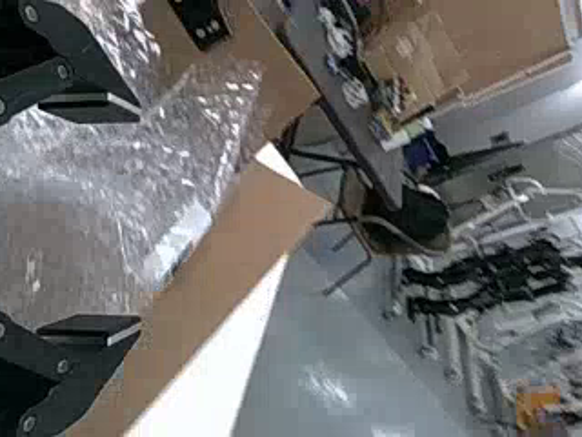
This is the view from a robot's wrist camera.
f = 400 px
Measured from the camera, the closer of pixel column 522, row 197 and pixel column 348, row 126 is pixel column 348, row 126.
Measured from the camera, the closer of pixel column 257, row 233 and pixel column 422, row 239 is pixel column 257, row 233.
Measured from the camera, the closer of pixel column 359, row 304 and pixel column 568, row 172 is pixel column 359, row 304.
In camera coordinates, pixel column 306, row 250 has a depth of 2.4 meters.
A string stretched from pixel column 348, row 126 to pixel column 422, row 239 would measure 0.8 meters.
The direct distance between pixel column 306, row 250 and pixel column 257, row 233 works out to 2.1 meters.
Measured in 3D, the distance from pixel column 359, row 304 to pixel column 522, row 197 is 1.8 meters.
